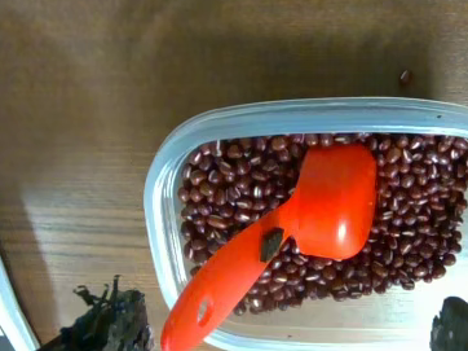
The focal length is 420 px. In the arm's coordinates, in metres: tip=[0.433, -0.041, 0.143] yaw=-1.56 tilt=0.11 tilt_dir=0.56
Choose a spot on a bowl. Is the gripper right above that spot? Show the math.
Bowl: pixel (372, 328)
Where the gripper would land: (309, 174)
Offset right in the image ≈ 0.032 m
Offset up in the image ≈ -0.078 m
Image right, in the arm's axes = (cos(yaw), sin(yaw)) = (cos(-1.56), sin(-1.56)) = (0.011, -1.000)
Image up, in the arm's axes = (-sin(yaw), cos(yaw)) = (1.000, 0.011)
Move = offset right · image right + offset up · image up = 0.032 · (0.011, -1.000) + (-0.078) · (1.000, 0.011) = (-0.078, -0.033) m
New position = tip + move = (0.433, -0.041) + (-0.078, -0.033) = (0.355, -0.074) m
Length of the move = √((-0.078)² + (-0.033)²) = 0.085 m
Lined up (within 0.02 m)? 0.085 ≥ 0.02, so no
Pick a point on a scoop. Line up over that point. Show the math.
Scoop: pixel (323, 215)
Where the gripper would land: (309, 174)
Offset right in the image ≈ 0.007 m
Offset up in the image ≈ -0.016 m
Image right, in the arm's axes = (cos(yaw), sin(yaw)) = (cos(-1.56), sin(-1.56)) = (0.011, -1.000)
Image up, in the arm's axes = (-sin(yaw), cos(yaw)) = (1.000, 0.011)
Move = offset right · image right + offset up · image up = 0.007 · (0.011, -1.000) + (-0.016) · (1.000, 0.011) = (-0.016, -0.007) m
New position = tip + move = (0.433, -0.041) + (-0.016, -0.007) = (0.417, -0.048) m
Length of the move = √((-0.016)² + (-0.007)²) = 0.017 m
Lined up to begin with (within 0.02 m)? 0.017 < 0.02, so yes
